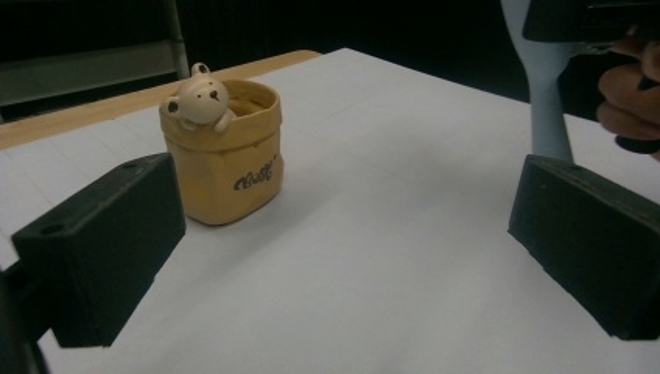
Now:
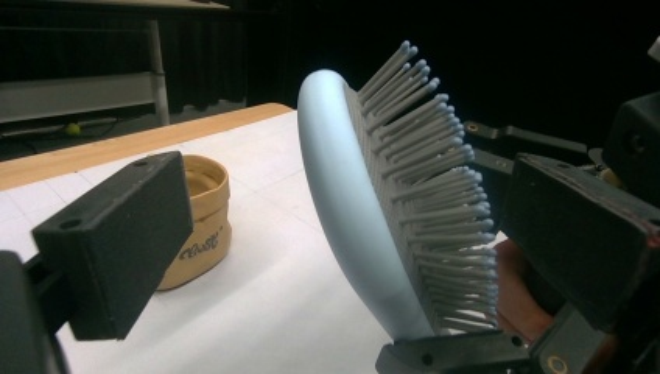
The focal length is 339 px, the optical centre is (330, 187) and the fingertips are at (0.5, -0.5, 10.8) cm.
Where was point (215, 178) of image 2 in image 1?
[263, 104]
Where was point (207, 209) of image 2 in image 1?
[261, 131]
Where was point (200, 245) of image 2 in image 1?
[254, 174]
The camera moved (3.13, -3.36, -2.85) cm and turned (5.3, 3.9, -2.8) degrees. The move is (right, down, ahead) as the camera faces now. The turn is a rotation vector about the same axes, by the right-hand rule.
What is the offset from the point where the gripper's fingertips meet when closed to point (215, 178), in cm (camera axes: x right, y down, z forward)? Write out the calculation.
Match in image 1: (263, 104)
Lens distortion: small
With the camera's turn undone = (263, 104) rotated by (-5.3, -3.9, 2.8) degrees = (244, 132)
Disparity in y = 132 - 178 = -46 px
Pixels from centre = 132 - 187 = -55 px
Depth = (focal length × move down - pixels from centre × move ahead) / disparity = (339 × (-3.36) - (-55) × (-2.85)) / (-46) = (-1139.04 - 156.75) / (-46) = -1295.79 / (-46) = 28.2 cm
Right of the camera = (x - centre x) × depth / focal length = (215 - 330) × 28.2 / 339 = -9.6 cm
Down from the camera = (y - centre y) × depth / focal length = (178 - 187) × 28.2 / 339 = -0.7 cm
From the fingertips = (right, down, depth) - fingertips = (-9.6, -0.7, 28.2) - (0.5, -0.5, 10.8) = (-10.1, -0.2, 17.4) cm
Is that point where the fingertips would close? no
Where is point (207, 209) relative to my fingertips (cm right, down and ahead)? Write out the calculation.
Match in image 1: (261, 131)
Lens distortion: small
With the camera's turn undone = (261, 131) rotated by (-5.3, -3.9, 2.8) degrees = (240, 158)
Disparity in y = 158 - 209 = -51 px
Pixels from centre = 158 - 187 = -29 px
Depth = (focal length × move down - pixels from centre × move ahead) / disparity = (339 × (-3.36) - (-29) × (-2.85)) / (-51) = (-1139.04 - 82.65) / (-51) = -1221.69 / (-51) = 24.0 cm
Right of the camera = (x - centre x) × depth / focal length = (207 - 330) × 24.0 / 339 = -8.7 cm
Down from the camera = (y - centre y) × depth / focal length = (209 - 187) × 24.0 / 339 = 1.6 cm
From the fingertips = (right, down, depth) - fingertips = (-8.7, 1.6, 24.0) - (0.5, -0.5, 10.8) = (-9.2, 2.1, 13.2) cm
Is that point where the fingertips would close? no
